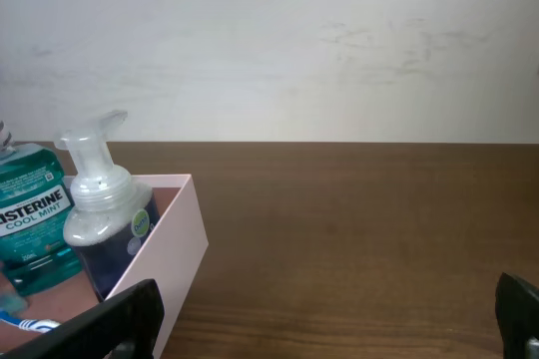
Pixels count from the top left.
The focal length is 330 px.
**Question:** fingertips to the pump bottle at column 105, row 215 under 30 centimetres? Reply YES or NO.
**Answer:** YES

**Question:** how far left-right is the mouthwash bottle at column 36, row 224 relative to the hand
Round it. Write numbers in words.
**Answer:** left twenty-six centimetres

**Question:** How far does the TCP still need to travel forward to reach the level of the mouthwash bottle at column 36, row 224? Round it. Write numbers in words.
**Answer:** eighteen centimetres

